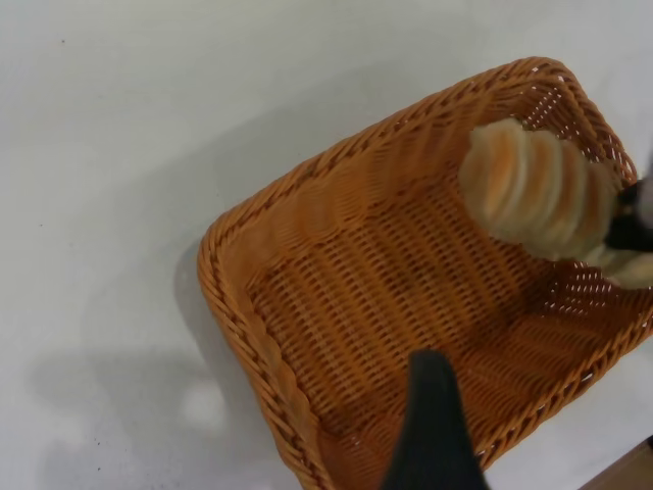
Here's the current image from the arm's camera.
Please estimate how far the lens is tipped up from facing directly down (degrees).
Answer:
20
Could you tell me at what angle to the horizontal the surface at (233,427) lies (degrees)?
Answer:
0
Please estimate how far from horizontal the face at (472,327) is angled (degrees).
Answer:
3
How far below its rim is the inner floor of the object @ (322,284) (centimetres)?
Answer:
8.2
